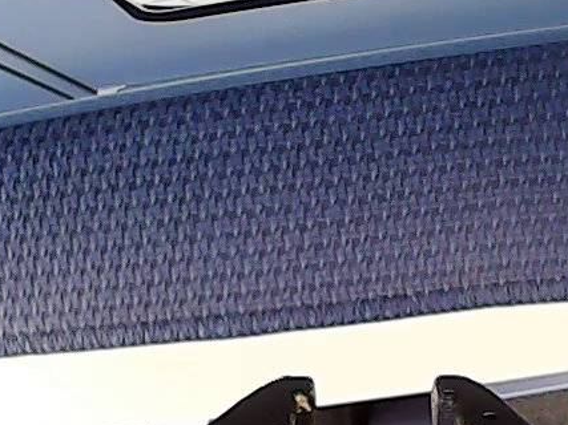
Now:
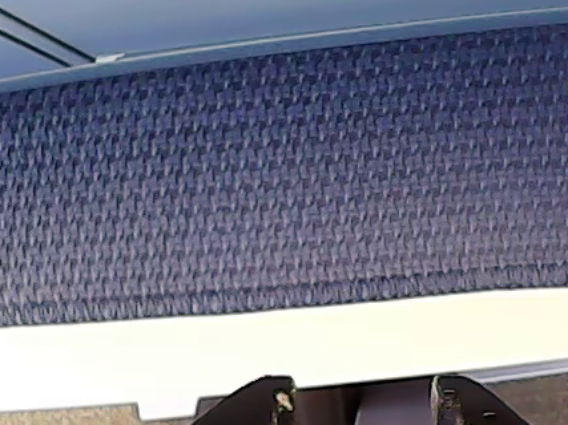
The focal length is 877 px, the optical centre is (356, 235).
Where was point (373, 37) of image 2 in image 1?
[368, 62]
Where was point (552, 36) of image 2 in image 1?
[544, 55]
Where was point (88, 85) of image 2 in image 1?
[91, 117]
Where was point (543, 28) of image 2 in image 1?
[534, 48]
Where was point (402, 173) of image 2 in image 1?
[401, 194]
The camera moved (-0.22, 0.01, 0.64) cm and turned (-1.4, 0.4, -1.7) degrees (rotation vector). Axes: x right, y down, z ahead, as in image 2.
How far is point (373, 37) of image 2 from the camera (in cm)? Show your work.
In image 1: (368, 62)
Lens distortion: small
With the camera's turn undone = (368, 62) rotated by (1.4, -0.4, 1.7) degrees = (367, 40)
Disparity in x = 367 - 373 = -6 px, too small to triangulate
Depth by eye ~ 35.6 cm
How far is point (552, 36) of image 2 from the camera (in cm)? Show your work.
In image 1: (544, 55)
Lens distortion: small
With the camera's turn undone = (544, 55) rotated by (1.4, -0.4, 1.7) degrees = (544, 38)
Disparity in x = 544 - 552 = -8 px, too small to triangulate
Depth by eye ~ 35.5 cm
